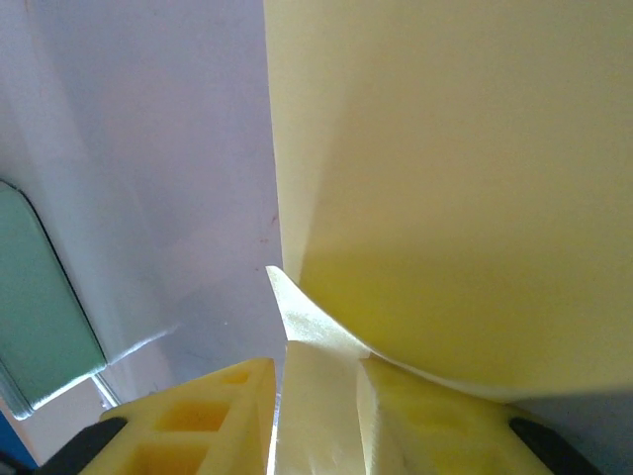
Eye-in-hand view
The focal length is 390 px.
measured depth of the point at column 106, row 107 ... 14 cm.
depth reading for the point at column 137, row 113 ... 12 cm.
which farther the point at column 530, row 271 vs the point at column 62, row 342 ... The point at column 62, row 342.
distance camera to the point at column 148, row 348 ... 26 cm.
measured distance the point at column 268, row 378 to the point at column 137, row 113 ... 9 cm.
straight-line distance the point at column 148, row 348 to the point at column 62, row 342 ... 21 cm.
